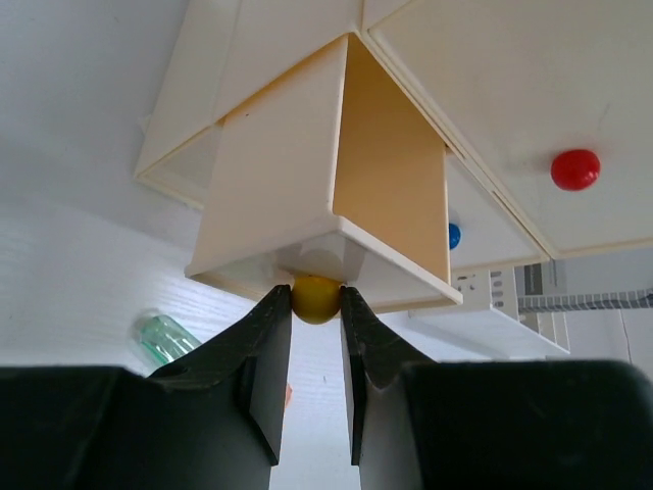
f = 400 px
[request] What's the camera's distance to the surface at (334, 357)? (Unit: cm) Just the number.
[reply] 33
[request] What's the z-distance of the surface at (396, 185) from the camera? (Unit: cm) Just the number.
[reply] 18
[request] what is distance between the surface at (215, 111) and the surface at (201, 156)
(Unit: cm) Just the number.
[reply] 3
